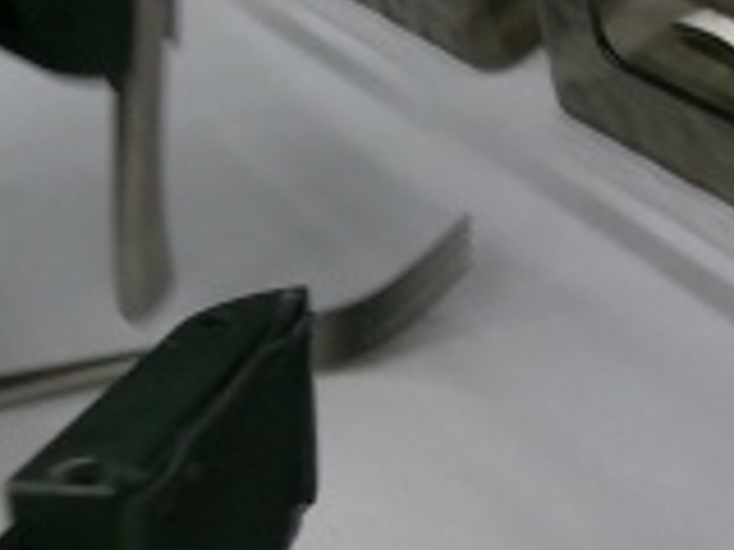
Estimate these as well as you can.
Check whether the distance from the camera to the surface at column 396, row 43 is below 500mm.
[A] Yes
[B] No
[A]
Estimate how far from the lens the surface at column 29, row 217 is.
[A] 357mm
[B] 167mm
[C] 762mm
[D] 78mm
[A]
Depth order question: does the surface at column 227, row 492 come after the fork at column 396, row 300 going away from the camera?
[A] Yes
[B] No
[B]
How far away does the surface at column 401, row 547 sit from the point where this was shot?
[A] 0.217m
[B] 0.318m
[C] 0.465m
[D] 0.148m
[A]
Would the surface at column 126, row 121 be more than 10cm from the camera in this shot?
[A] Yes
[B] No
[A]
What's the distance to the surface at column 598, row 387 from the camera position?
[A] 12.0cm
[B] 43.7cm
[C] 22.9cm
[C]
